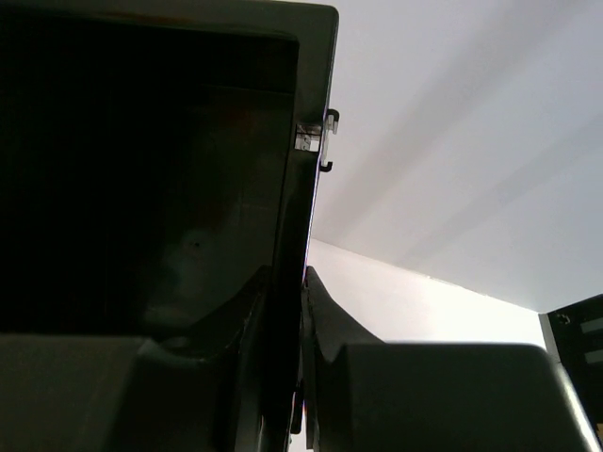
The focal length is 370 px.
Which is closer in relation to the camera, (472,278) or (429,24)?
(429,24)

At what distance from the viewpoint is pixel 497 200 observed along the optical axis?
547 millimetres

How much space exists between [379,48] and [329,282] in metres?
0.411

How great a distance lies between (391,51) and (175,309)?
343 millimetres

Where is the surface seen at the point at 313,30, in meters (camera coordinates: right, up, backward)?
(0.003, 0.058, -0.105)

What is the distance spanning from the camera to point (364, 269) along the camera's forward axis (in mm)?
717

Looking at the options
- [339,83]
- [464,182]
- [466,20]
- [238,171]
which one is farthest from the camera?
[464,182]

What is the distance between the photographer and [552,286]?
2.333ft

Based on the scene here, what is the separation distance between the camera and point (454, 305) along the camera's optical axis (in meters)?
0.741

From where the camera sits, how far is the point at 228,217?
0.608 feet

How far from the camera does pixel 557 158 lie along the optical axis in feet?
1.546

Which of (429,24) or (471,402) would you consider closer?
(471,402)

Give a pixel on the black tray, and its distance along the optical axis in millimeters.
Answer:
[141,188], 183 millimeters

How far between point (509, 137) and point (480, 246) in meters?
0.242

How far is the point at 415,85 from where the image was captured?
416 millimetres

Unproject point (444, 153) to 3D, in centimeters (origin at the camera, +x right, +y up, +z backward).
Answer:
(19.1, 10.5, -49.2)

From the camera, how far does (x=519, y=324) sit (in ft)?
2.546

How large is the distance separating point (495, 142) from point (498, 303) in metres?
0.451
